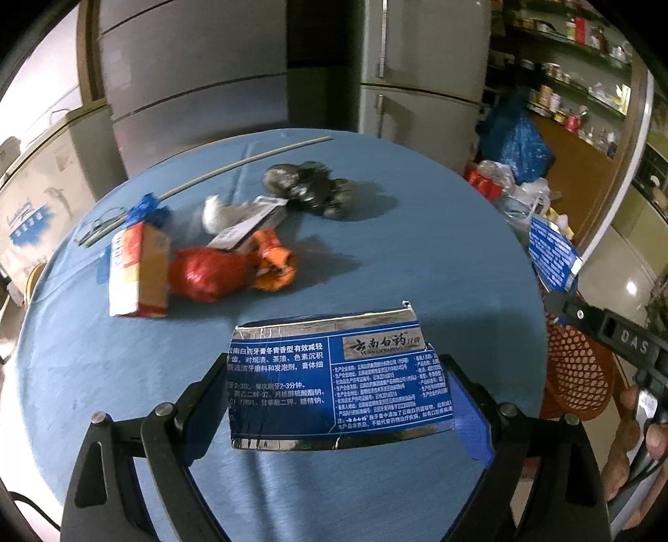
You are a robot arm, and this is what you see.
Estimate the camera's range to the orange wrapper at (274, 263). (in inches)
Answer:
8.9 inches
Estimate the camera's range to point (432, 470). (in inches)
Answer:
5.3 inches
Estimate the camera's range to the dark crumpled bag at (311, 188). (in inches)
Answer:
11.2 inches
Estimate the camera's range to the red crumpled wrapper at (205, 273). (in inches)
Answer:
7.6 inches
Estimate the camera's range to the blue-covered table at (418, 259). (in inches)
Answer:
10.4 inches
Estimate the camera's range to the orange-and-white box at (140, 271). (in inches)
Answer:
6.8 inches
